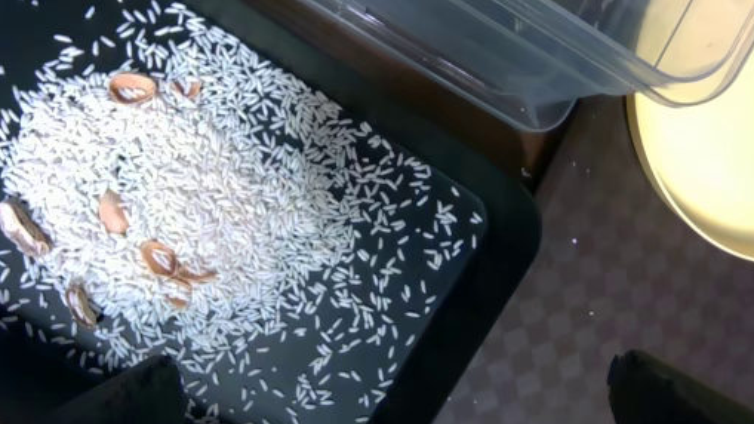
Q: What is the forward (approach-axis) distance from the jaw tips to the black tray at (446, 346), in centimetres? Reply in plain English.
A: Around 11.1 centimeters forward.
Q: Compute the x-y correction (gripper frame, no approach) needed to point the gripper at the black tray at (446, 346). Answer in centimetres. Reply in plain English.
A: Move 2.7 centimeters to the right and 9.2 centimeters down.
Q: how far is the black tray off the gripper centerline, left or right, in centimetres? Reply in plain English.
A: 2.7 centimeters to the right, more or less.
